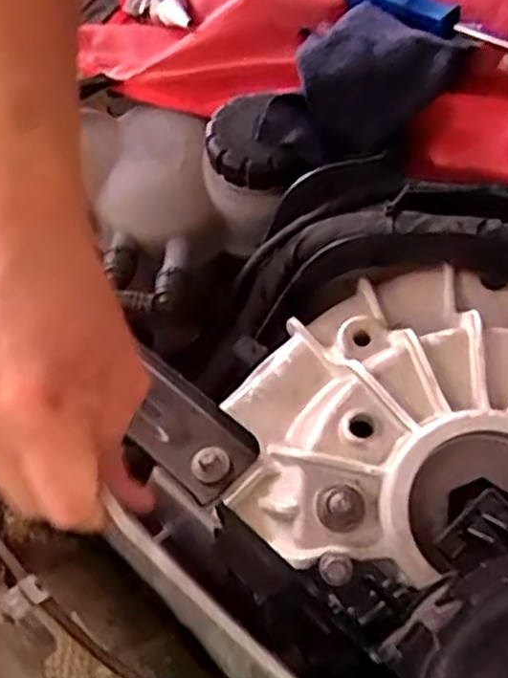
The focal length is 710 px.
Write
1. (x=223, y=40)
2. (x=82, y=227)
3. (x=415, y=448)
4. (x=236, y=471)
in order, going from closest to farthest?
(x=82, y=227) → (x=415, y=448) → (x=236, y=471) → (x=223, y=40)

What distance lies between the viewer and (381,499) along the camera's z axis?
294mm

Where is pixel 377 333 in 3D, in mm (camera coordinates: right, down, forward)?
(64, -3, 369)

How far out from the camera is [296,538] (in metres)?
0.309

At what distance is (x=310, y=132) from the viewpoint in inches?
17.69

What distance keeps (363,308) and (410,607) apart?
18.3cm

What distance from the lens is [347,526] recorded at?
0.304 metres

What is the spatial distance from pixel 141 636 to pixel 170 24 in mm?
457

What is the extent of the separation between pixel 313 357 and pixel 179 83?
231 millimetres

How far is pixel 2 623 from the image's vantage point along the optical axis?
1.005ft

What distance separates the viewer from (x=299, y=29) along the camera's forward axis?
0.541m

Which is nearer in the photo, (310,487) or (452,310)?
(310,487)

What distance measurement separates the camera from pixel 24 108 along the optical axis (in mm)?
255

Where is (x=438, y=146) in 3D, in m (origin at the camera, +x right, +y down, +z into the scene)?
(0.113, -0.117, 0.443)

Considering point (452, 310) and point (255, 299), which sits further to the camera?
point (255, 299)

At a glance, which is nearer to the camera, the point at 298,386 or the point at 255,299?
the point at 298,386

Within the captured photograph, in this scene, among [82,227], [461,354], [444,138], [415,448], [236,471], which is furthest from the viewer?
[444,138]

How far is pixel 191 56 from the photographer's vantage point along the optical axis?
0.516m

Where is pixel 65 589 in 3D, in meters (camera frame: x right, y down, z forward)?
(-0.118, 0.157, 0.432)

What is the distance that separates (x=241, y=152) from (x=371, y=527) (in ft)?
0.819

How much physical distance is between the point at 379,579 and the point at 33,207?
200mm

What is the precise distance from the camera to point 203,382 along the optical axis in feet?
1.589

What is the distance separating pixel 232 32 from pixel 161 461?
321 mm
